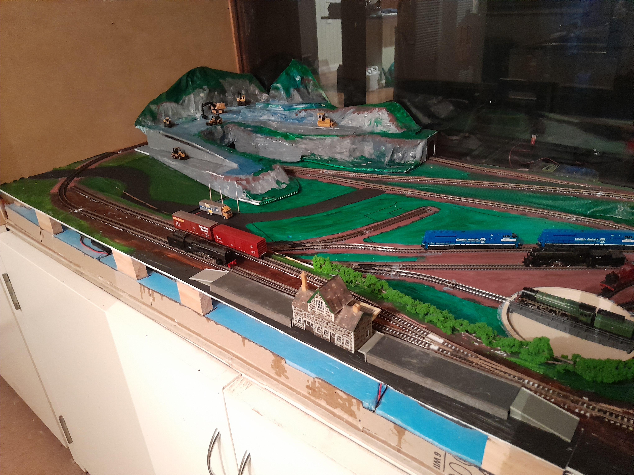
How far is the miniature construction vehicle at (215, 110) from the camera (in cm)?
145.9
